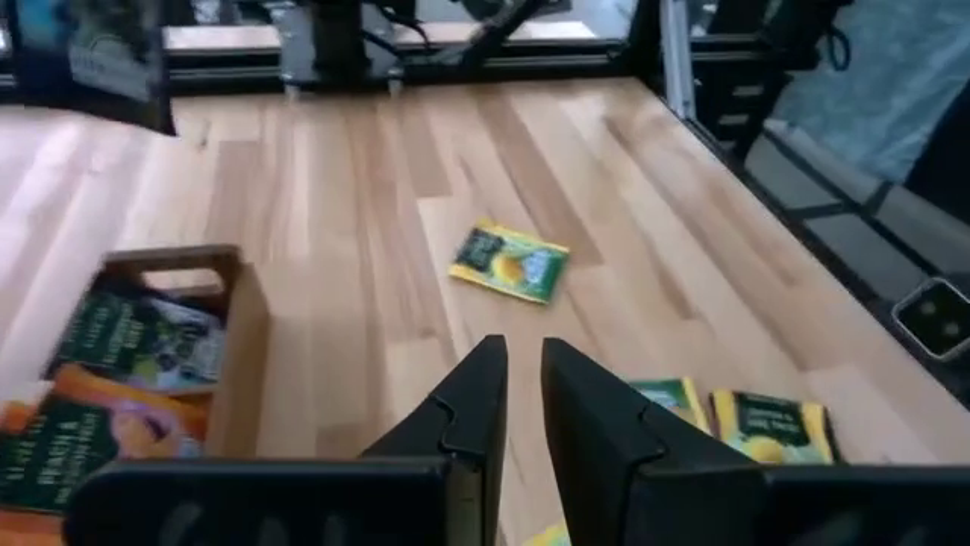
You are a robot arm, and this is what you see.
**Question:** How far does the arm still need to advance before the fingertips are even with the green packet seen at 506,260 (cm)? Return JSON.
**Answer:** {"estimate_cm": 25.7}

